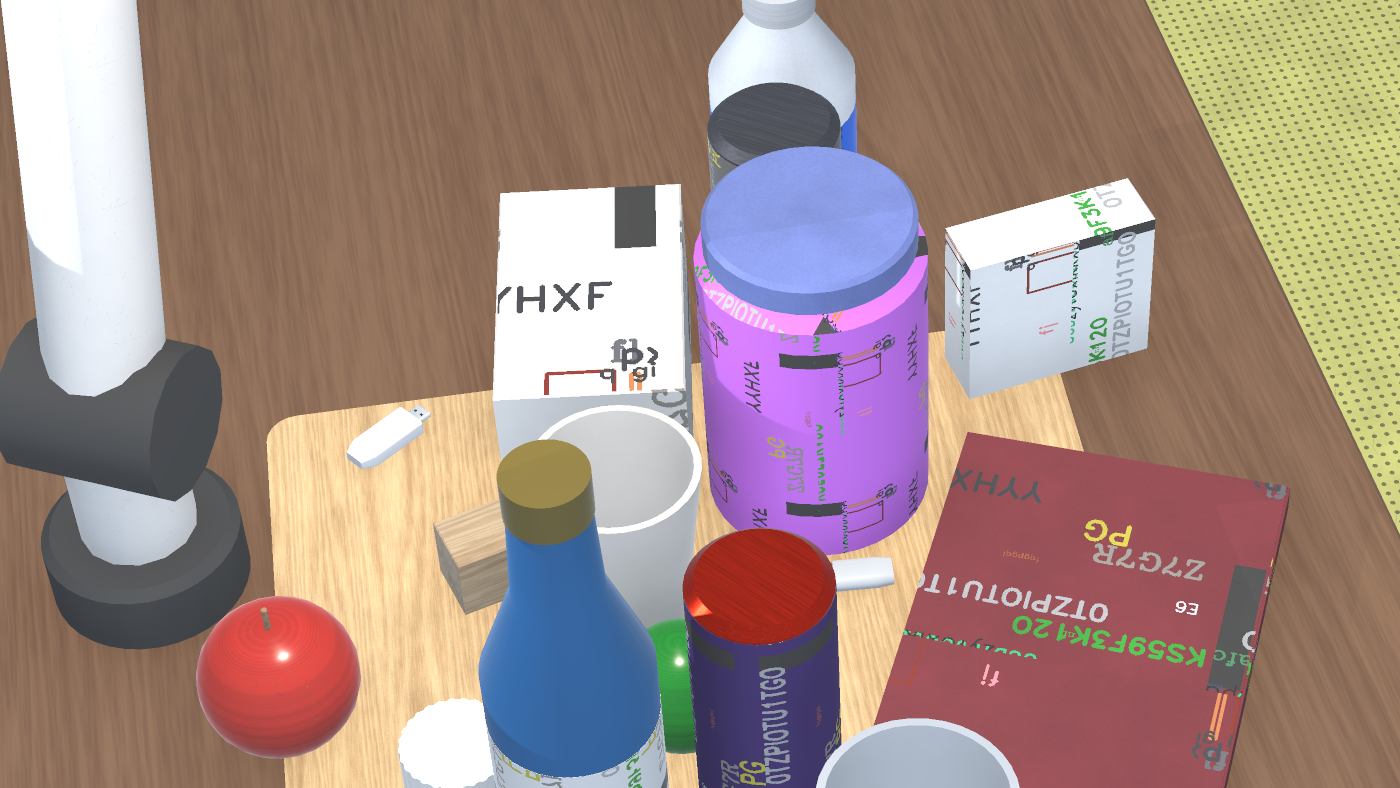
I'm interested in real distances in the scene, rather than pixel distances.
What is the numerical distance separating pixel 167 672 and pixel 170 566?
1.69 inches

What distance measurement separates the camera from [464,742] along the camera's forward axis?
1.204 meters

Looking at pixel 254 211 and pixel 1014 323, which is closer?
pixel 1014 323

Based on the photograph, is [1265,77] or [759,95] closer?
[759,95]

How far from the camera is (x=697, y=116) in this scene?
1497 millimetres

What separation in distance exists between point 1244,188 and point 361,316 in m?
1.477

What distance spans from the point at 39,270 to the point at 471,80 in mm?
376

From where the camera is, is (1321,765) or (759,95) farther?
(759,95)

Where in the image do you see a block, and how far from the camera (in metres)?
(474, 556), 1.271 metres

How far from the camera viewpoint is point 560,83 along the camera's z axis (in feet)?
4.983

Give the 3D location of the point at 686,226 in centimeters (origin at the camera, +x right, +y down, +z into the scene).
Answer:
(-0.6, -7.5, 144.4)

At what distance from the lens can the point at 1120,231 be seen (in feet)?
4.327

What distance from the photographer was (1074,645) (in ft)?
4.080

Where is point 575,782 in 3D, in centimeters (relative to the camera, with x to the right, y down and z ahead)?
(-4.2, 13.0, 108.4)

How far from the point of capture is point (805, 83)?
1.326m

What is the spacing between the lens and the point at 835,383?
48.21 inches

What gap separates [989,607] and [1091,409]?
130mm

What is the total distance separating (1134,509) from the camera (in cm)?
129.2
